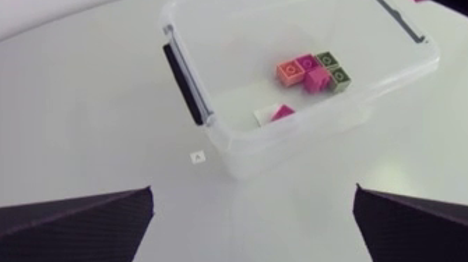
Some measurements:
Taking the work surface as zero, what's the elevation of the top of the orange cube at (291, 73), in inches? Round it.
1 in
